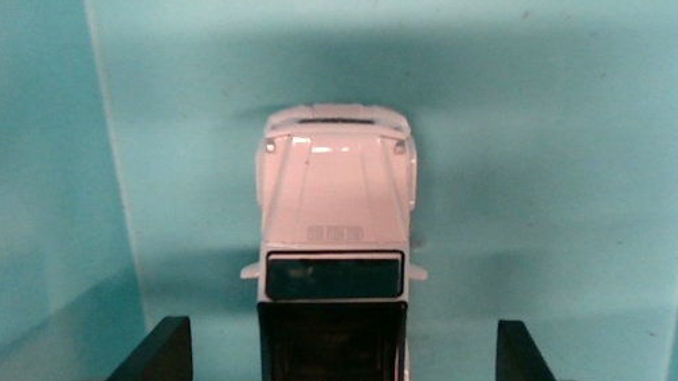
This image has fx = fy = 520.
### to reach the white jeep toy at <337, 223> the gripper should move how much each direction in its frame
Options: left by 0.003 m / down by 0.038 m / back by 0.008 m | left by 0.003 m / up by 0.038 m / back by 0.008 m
left by 0.003 m / up by 0.038 m / back by 0.008 m

